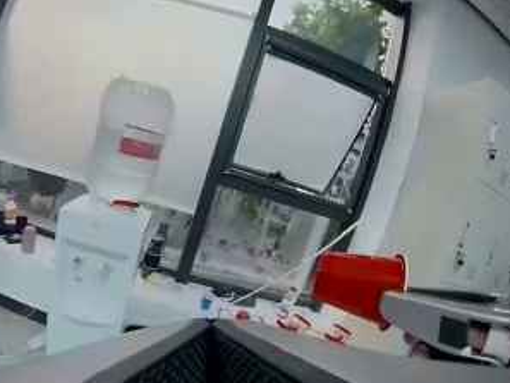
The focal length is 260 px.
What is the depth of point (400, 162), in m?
1.25
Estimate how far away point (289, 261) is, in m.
1.68
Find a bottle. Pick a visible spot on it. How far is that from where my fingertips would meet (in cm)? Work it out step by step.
Where the fingertips would meet: at (236, 311), depth ≈ 11.0 cm
Bottle: at (138, 112), depth ≈ 81.5 cm
Ahead = object depth - fingertip depth = 81.5 - 11.0 = 70.5 cm
Right of the fingertips ≈ -27.3 cm
Down from the fingertips ≈ -31.8 cm
Distance = √(ahead² + right² + down²) = √(70.5² + (-27.3)² + (-31.8)²) = 82.0 cm
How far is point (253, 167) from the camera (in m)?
1.55
